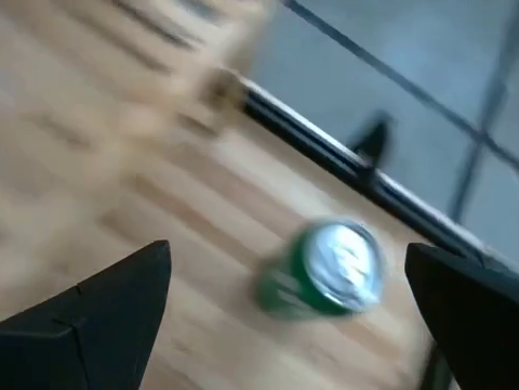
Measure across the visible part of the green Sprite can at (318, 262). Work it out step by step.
Actual span ≈ 6.0 cm
Edge pixels: (316, 222), (322, 317)
Span in the image = √((322 − 316)² + (317 − 222)²) = 95 px
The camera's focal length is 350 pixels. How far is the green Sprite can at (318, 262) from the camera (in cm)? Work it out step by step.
Distance from the camera = focal length × actual span / span in the image = 350 × 6.0 / 95 = 22.1 cm
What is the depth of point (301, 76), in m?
1.580
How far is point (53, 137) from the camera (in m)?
0.153
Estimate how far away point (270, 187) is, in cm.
36.6
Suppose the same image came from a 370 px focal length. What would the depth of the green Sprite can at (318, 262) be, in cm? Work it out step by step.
Distance from the camera = focal length × actual span / span in the image = 370 × 6.0 / 95 = 23.4 cm
